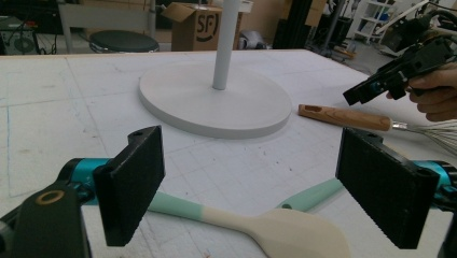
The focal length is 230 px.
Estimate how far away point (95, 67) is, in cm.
33.7
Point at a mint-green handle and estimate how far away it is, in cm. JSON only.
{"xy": [309, 197], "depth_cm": 19.3}
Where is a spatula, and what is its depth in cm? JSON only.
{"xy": [292, 233], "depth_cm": 16.2}
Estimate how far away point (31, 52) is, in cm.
135.4
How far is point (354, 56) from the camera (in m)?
3.399
